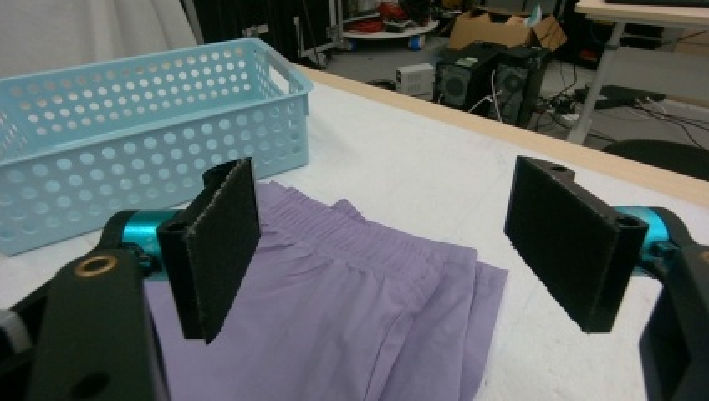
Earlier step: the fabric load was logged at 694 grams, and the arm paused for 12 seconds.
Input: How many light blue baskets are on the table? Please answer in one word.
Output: One
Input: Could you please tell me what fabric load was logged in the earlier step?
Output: 694 grams
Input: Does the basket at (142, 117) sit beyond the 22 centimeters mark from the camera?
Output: Yes.
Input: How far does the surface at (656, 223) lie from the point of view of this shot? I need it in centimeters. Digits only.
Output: 8.1
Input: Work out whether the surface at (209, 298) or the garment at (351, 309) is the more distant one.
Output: garment at (351, 309)
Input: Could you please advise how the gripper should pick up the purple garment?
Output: Pinch a fold of the fabric gently between the fingers and lift slowly so it doesn't snag.
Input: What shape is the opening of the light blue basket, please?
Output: Rectangular
